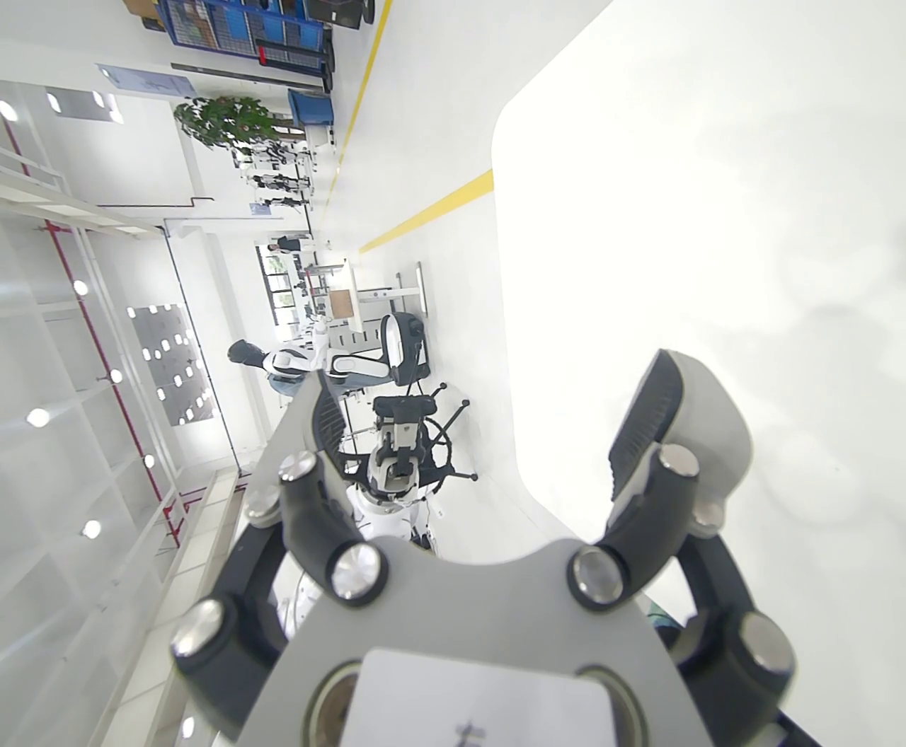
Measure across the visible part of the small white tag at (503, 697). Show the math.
Actual span ≈ 3.6 cm
Endpoints: (353, 697), (608, 697)
Apparent span = 608 − 353 = 255 px
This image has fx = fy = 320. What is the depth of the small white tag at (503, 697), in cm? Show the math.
Depth = focal length × actual span ÷ apparent span = 320 × 3.6 ÷ 255 = 4.5 cm
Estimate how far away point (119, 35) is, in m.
3.293
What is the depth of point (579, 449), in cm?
41.0
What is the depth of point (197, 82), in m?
3.865
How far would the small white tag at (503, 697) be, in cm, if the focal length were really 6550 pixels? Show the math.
Depth = focal length × actual span ÷ apparent span = 6550 × 3.6 ÷ 255 = 92.5 cm
